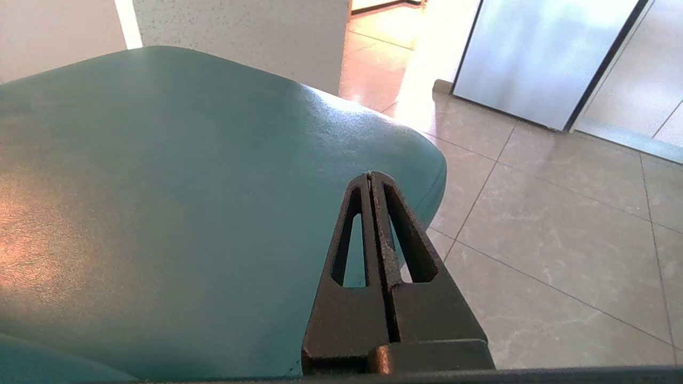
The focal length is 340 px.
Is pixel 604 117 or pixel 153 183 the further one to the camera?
pixel 604 117

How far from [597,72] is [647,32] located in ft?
0.755

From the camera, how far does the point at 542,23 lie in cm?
162.2

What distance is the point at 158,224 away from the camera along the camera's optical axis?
21.4cm

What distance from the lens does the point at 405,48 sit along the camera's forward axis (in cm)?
262.1

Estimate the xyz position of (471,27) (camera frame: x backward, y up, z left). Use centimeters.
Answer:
(-180.2, 87.4, -66.9)

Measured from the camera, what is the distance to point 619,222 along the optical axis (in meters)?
1.320

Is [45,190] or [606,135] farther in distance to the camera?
[606,135]

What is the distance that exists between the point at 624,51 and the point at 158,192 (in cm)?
206.9

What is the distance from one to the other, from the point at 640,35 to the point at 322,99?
1869 millimetres

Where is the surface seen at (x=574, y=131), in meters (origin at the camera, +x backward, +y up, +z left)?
(-1.876, 0.340, -1.261)

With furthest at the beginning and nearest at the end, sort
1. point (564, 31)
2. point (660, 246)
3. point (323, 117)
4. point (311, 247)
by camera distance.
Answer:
1. point (564, 31)
2. point (660, 246)
3. point (323, 117)
4. point (311, 247)

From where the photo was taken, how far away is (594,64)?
1.596m

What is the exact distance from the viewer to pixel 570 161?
163.3 centimetres

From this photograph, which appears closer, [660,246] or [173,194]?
[173,194]

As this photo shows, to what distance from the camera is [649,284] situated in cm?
108.4

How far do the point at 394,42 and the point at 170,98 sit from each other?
2.667 meters

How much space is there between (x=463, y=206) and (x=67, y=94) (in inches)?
46.60

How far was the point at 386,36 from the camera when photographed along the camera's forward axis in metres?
2.838

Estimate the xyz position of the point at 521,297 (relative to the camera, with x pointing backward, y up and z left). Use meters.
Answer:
(-0.981, -0.299, -0.504)

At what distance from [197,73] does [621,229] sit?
1536mm

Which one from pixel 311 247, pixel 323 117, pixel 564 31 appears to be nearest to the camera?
pixel 311 247

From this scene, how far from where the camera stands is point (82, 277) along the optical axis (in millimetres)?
180
